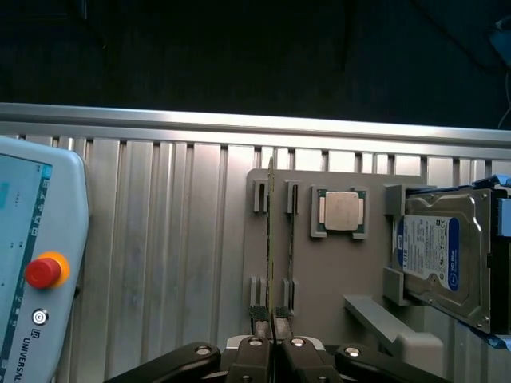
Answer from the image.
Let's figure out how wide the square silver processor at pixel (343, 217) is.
3.9 cm
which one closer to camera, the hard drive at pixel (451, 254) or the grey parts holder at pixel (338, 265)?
The hard drive sits closer.
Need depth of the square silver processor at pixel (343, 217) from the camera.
The camera is 34.8 cm from the square silver processor at pixel (343, 217).
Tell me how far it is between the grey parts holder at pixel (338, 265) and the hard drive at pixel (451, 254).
Looks like 12.8 cm.
